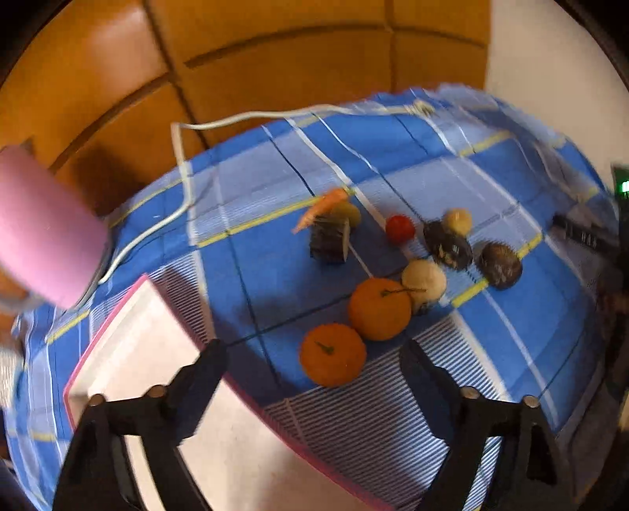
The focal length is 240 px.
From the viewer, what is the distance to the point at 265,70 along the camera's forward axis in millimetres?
278

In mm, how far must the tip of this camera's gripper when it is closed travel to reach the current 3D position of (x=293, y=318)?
47

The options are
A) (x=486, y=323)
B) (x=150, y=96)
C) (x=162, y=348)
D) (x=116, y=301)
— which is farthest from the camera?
(x=150, y=96)

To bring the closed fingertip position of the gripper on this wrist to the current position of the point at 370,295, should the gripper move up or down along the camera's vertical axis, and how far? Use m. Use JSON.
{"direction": "up", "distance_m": 0.022}

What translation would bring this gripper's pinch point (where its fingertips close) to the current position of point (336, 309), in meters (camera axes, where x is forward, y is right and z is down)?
(0.044, 0.018, -0.009)

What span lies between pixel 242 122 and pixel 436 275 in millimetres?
369

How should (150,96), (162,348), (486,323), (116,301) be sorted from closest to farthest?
1. (486,323)
2. (162,348)
3. (116,301)
4. (150,96)

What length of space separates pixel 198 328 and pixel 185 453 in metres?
0.104

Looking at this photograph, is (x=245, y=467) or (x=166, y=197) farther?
(x=166, y=197)

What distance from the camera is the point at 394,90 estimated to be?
378 millimetres

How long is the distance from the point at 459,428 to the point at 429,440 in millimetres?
91

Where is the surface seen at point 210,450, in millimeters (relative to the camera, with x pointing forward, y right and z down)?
(125, -72, 124)

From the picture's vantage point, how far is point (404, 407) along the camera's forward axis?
0.131 meters

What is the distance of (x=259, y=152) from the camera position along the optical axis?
11.75 inches

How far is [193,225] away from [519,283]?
332mm

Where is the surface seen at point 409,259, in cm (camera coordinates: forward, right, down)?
(18.9, 8.0, -1.2)

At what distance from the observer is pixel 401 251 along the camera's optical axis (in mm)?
194

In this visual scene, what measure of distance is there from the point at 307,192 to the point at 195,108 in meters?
0.255

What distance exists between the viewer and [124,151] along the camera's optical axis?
0.875ft

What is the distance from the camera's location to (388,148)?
270 mm

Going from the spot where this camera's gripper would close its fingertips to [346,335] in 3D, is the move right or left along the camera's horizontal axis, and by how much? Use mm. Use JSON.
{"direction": "right", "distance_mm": 20}

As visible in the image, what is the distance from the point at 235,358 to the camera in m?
0.163

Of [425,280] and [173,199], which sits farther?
[173,199]

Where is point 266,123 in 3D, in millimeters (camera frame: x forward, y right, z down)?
(337, -76, -247)

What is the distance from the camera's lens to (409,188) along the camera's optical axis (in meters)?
0.229

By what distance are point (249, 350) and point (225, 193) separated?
0.611 feet

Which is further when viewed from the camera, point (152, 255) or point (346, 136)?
point (346, 136)
